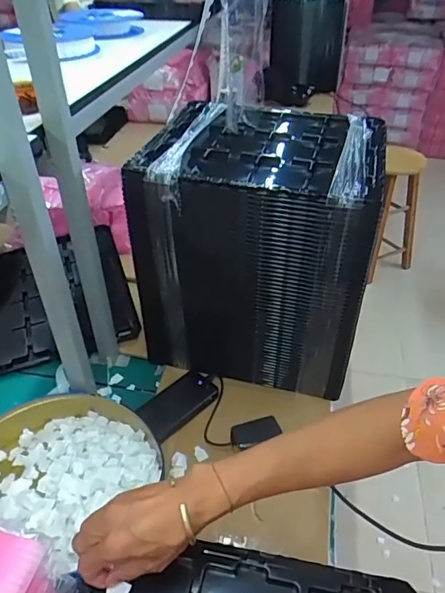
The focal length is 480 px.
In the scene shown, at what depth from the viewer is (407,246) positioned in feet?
7.641

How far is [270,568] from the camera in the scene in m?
0.488

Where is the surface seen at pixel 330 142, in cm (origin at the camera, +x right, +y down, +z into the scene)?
(18.0, -25.8, 79.6)

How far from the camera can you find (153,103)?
6.243 ft

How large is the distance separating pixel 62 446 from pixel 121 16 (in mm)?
997

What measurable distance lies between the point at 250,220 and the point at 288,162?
12.2cm

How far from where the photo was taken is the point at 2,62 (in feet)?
1.585

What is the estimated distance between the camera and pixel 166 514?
445mm

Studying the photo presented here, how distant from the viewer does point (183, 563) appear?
0.494 meters

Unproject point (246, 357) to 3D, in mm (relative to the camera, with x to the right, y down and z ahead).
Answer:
(44, 112, 871)

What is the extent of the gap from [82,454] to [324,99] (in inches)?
77.67

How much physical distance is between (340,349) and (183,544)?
0.470 metres

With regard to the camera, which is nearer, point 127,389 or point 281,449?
point 281,449

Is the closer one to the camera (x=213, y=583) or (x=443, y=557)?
(x=213, y=583)

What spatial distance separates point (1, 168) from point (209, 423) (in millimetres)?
504

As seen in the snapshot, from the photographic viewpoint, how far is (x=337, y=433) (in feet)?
1.504

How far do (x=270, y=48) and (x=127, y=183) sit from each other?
5.278ft

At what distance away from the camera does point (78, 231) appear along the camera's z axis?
0.777 metres

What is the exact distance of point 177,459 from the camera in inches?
30.26

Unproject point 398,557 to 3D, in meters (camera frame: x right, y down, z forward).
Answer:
(0.495, 0.736, 1.345)

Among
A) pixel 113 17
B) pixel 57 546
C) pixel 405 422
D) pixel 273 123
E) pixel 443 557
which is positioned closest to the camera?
pixel 405 422

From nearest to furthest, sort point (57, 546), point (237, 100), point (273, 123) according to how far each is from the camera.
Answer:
point (57, 546)
point (273, 123)
point (237, 100)
